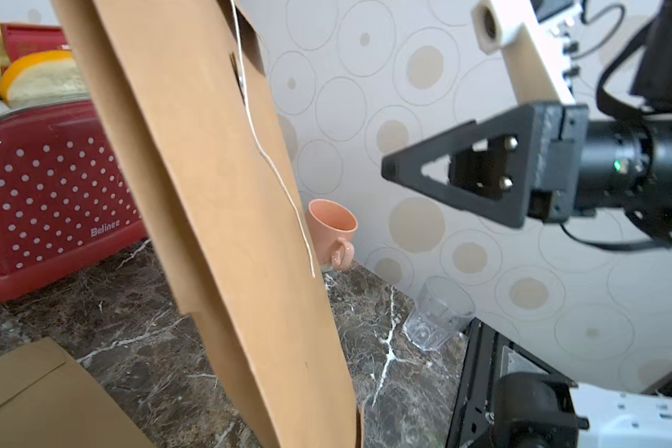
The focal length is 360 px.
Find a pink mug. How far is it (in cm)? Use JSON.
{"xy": [329, 219], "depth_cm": 62.8}
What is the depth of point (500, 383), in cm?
38.8
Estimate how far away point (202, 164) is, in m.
0.088
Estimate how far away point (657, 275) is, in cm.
52.5
